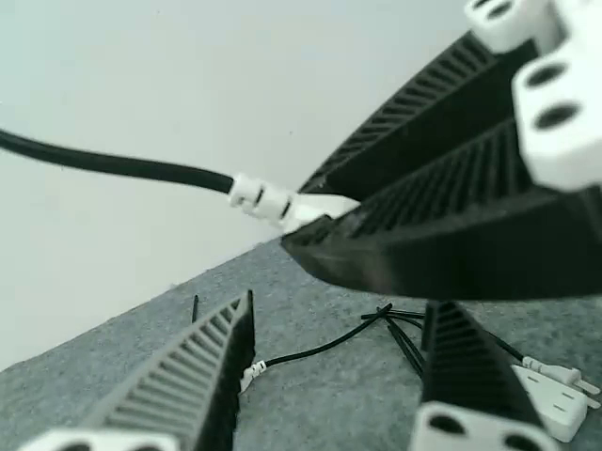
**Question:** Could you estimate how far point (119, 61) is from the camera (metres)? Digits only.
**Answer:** 0.424

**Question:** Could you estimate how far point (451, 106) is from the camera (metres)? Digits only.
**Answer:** 0.099

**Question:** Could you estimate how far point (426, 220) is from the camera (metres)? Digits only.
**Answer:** 0.070

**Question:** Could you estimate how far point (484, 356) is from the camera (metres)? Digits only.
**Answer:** 0.089

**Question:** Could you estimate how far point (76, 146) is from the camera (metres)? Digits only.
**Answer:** 0.425

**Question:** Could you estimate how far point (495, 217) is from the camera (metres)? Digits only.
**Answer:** 0.060

